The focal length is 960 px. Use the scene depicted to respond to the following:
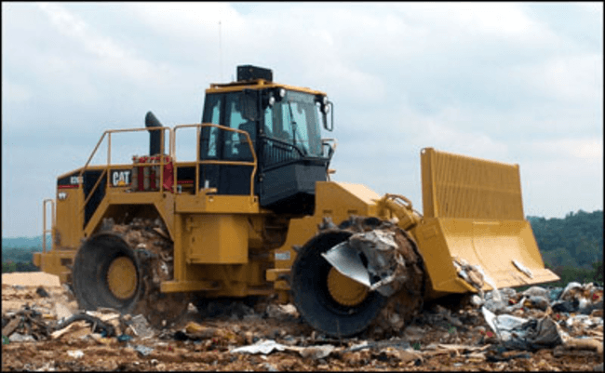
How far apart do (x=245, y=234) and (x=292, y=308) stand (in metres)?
2.36

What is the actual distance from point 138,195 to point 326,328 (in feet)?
13.5

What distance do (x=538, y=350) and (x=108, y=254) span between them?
692 cm

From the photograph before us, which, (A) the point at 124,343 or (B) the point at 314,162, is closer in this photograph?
(A) the point at 124,343

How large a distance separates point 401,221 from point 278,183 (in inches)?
94.3

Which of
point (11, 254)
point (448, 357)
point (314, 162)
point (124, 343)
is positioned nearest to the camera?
point (448, 357)

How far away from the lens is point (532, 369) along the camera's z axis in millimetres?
9633

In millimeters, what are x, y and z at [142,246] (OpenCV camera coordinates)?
(-2316, 878, 13984)

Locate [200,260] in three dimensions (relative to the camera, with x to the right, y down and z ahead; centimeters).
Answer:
(-148, 108, 1401)

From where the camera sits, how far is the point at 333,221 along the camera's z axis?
524 inches

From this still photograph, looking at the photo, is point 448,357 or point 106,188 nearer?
point 448,357

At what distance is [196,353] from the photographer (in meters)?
11.2

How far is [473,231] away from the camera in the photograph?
13.4 m

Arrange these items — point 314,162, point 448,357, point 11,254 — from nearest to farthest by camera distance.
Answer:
point 448,357, point 314,162, point 11,254

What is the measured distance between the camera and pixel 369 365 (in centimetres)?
1035

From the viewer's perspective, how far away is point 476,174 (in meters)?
14.0

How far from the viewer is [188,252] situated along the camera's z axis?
14.1 metres

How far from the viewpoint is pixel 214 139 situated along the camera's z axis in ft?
48.5

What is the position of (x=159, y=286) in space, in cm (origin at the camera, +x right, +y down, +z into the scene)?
(-206, 145, 1391)

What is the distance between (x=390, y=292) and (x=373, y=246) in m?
0.59

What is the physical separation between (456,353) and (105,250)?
620 cm

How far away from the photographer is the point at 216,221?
13883 millimetres
